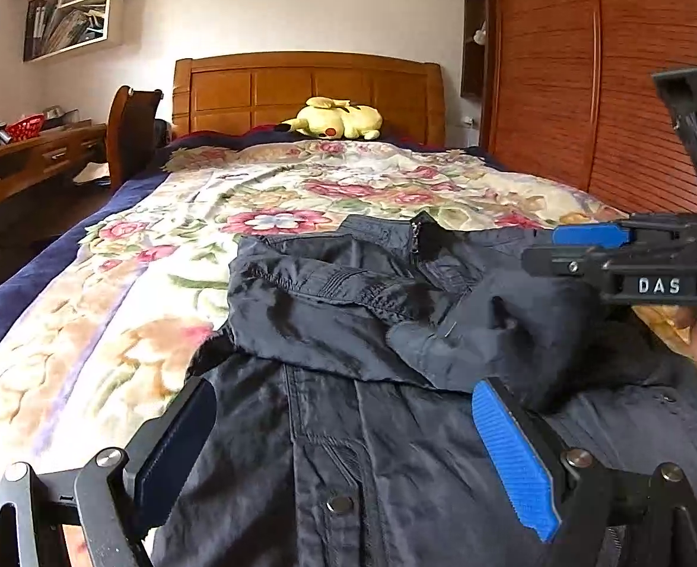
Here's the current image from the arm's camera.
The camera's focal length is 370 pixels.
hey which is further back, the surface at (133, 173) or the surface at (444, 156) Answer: the surface at (444, 156)
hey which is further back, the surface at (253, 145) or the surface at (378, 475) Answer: the surface at (253, 145)
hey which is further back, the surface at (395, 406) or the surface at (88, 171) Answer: the surface at (88, 171)
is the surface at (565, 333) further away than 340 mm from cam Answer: no
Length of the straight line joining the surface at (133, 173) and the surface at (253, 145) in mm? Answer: about 536 mm
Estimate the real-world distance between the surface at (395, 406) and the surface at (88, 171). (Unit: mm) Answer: about 1587 mm
